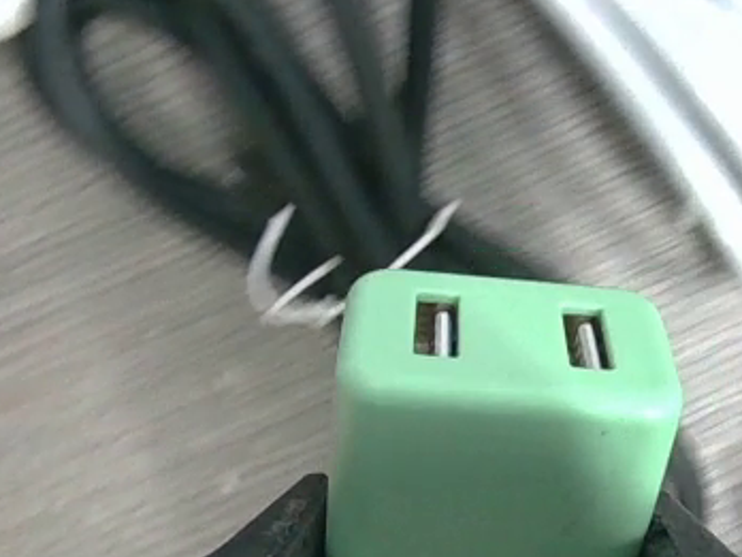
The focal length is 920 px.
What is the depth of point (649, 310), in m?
0.116
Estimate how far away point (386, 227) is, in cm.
16.2
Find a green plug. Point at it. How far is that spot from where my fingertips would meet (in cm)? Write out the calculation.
Where the fingertips would meet: at (474, 505), depth: about 14.9 cm
Green plug: at (512, 400), depth: about 10.1 cm
Forward = object depth - fingertip depth = 10.1 - 14.9 = -4.8 cm
Right of the fingertips: about 0.5 cm
Down from the fingertips: about -1.7 cm
Straight-line distance = sqrt(forward^2 + right^2 + down^2) = sqrt((-4.8)^2 + 0.5^2 + (-1.7)^2) = 5.1 cm
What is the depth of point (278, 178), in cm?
16.6
